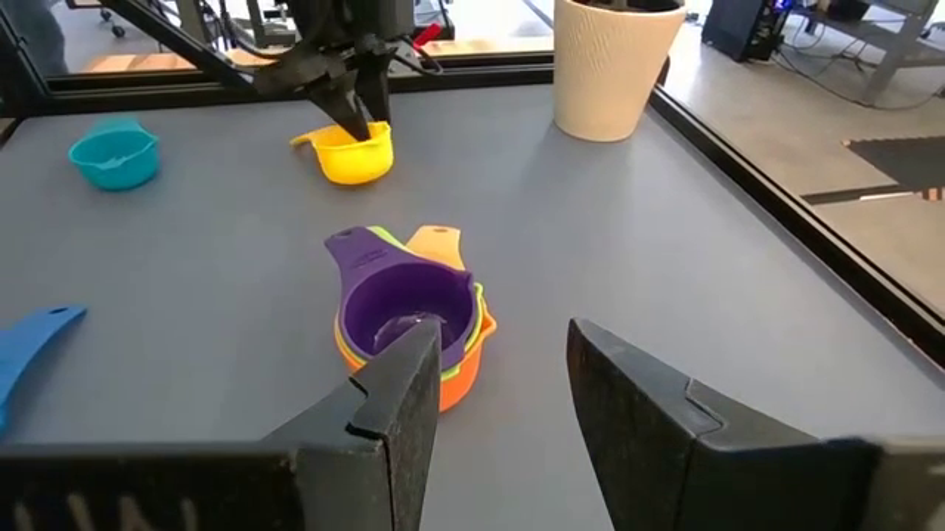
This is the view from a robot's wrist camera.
Input: In the OpenGL convention, where the camera looks down the negative z axis, which object has a z value nearer to zero, the purple cup at pixel <402, 289> or the small blue cup at pixel <112, 155>?
Output: The purple cup
Input: If a cover slid in from the right edge of the image, would the small blue cup at pixel <112, 155> be hidden after or before the purple cup at pixel <402, 289>?
Output: After
Input: Rotate the picture 270 degrees clockwise. Does the small blue cup at pixel <112, 155> end up below or above the purple cup at pixel <402, 289>?
Output: Below
Input: After a quarter turn clockwise of the image, which of the small blue cup at pixel <112, 155> or the purple cup at pixel <402, 289> lies closer to the left edge?
Output: The purple cup
Input: Which of the small blue cup at pixel <112, 155> or the purple cup at pixel <402, 289> leaves more empty space between itself and the top of the image?
Output: The purple cup
